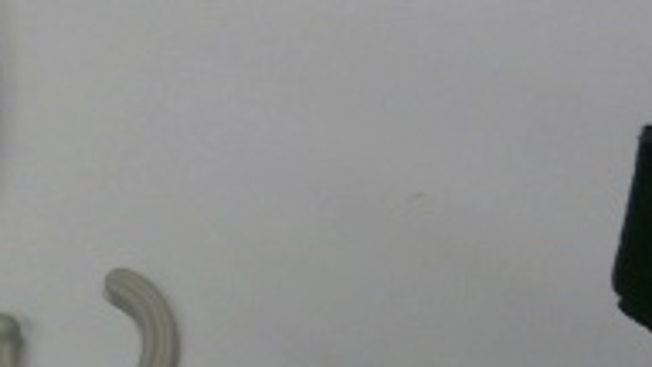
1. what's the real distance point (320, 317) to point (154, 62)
6.2 inches
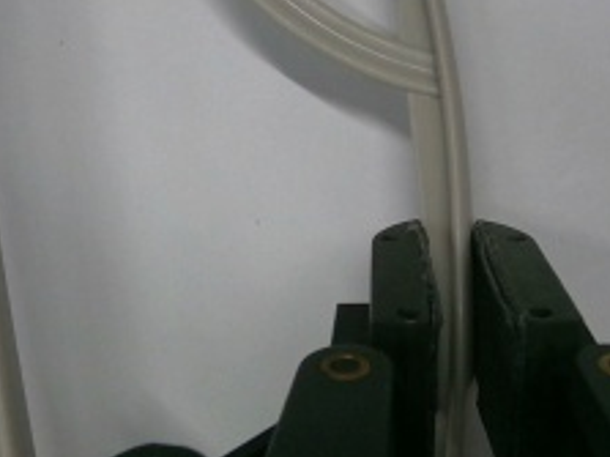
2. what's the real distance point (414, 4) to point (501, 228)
1.7 inches
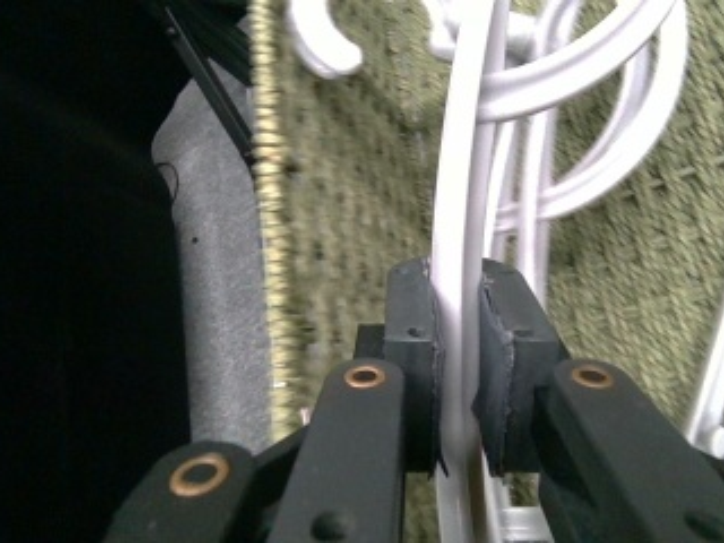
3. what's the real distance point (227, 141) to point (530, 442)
54.1 inches
